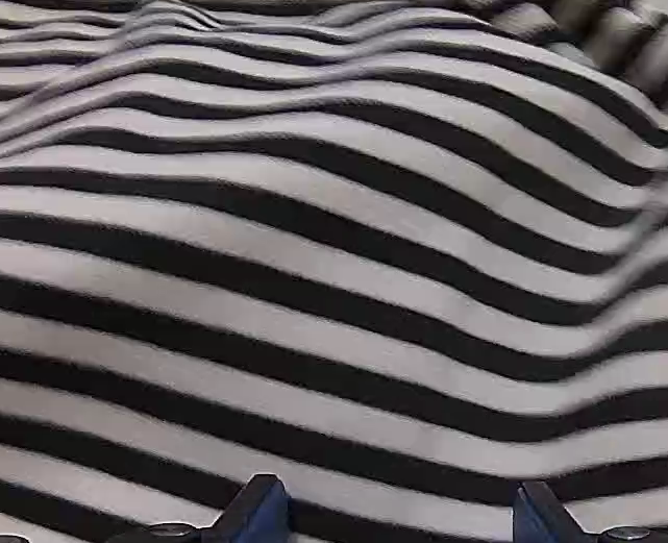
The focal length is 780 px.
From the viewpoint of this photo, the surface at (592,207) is 19.6 cm away.
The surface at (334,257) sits 17.7 cm from the camera.
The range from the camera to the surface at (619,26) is 22.0 cm.
